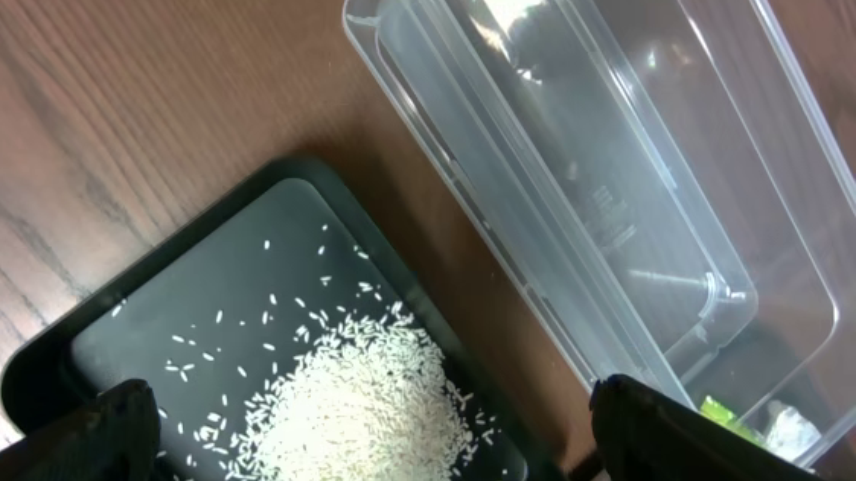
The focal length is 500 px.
Gripper aimed at the black tray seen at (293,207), within 2.8 centimetres? no
If the hand keeps moving straight where it points, how far until the fingertips are level with the black tray? Roughly is fine. Reply in plain English. The approach-axis offset between the TCP and the black tray is 19 centimetres.
